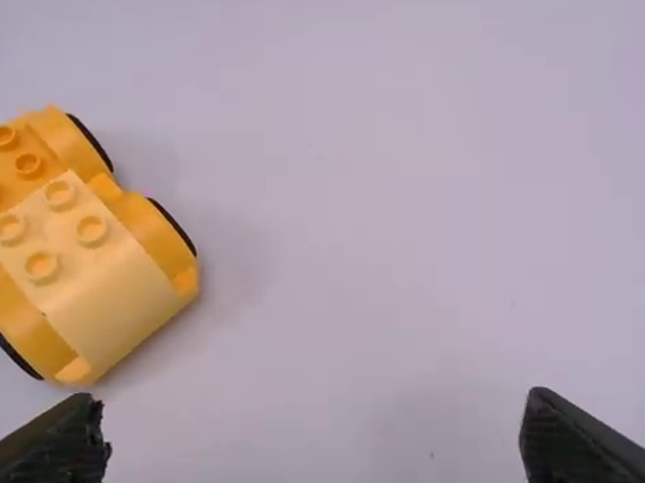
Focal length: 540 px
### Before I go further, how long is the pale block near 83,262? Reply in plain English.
It measures roughly 5.3 cm.

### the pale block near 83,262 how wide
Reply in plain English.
3.1 cm wide.

